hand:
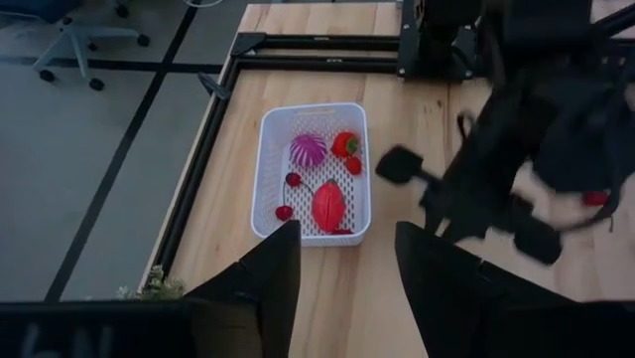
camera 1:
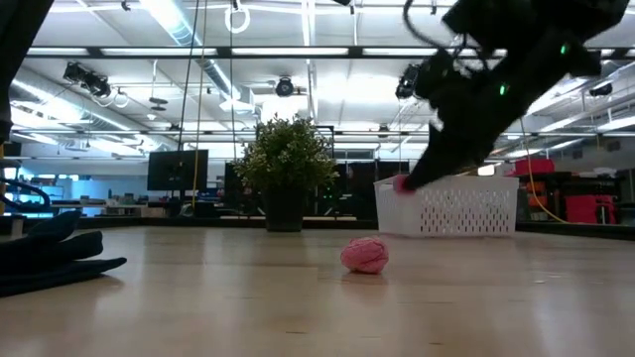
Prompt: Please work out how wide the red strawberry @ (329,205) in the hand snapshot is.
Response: Approximately 5.2 centimeters

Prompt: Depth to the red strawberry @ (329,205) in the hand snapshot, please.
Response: Approximately 43.9 centimeters

